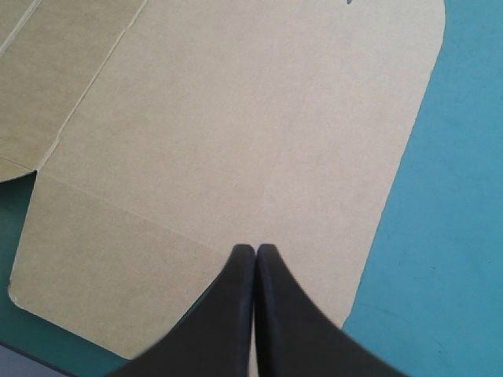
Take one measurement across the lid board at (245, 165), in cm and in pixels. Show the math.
Physical span ~ 28.2 cm
Edge pixels: (77, 108), (380, 212)
Apparent span = sqrt((380 - 77)**2 + (212 - 108)**2) = 320 px
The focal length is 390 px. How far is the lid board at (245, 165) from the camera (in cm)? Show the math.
Distance = focal length * physical span / apparent span = 390 * 28.2 / 320 = 34.4 cm
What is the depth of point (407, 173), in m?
0.35
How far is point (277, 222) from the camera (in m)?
0.33
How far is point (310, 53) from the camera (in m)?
0.38
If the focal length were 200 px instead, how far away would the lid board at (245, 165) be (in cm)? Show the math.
Distance = focal length * physical span / apparent span = 200 * 28.2 / 320 = 17.6 cm
